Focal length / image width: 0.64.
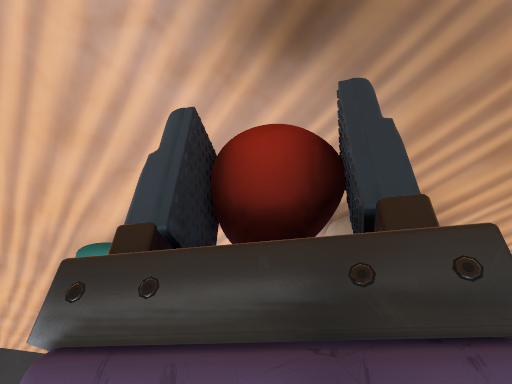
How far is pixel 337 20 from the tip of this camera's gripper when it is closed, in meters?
0.07

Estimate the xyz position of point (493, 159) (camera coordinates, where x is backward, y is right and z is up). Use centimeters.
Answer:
(-22.8, 16.4, 2.2)

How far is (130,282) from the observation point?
0.07m

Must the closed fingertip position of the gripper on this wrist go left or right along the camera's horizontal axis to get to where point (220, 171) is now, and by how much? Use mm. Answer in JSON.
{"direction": "left", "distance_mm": 19}

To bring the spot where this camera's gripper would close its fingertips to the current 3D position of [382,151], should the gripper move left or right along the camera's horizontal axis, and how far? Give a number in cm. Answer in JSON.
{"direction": "right", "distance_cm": 2.6}

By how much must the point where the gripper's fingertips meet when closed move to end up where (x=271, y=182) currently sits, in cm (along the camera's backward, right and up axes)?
(2.5, -0.2, -2.0)

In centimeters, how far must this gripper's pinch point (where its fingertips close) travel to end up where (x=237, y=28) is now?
6.8

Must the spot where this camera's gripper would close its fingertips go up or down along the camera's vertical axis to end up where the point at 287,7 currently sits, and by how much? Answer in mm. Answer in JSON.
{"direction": "up", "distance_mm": 63}

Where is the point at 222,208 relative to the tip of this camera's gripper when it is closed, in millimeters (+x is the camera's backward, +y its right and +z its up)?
(15, -18, -29)

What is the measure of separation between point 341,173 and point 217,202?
0.04 meters

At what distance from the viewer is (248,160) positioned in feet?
0.36

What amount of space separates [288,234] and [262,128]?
38 mm

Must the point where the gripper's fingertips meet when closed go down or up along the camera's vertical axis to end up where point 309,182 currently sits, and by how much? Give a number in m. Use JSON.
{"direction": "down", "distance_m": 0.020}

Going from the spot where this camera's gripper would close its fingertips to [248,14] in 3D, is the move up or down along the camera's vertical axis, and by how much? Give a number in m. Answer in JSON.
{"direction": "up", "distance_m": 0.061}

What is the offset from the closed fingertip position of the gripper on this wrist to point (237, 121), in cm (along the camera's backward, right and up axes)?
(-7.9, -1.8, 2.2)

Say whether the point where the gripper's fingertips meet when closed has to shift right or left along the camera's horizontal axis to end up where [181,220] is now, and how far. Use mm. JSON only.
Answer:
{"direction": "left", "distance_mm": 29}

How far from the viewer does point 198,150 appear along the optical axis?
118 millimetres

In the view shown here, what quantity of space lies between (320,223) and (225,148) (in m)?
0.04

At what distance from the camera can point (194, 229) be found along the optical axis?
0.11 m

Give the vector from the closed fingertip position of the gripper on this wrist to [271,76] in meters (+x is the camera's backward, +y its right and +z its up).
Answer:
(-0.053, 0.002, 0.041)
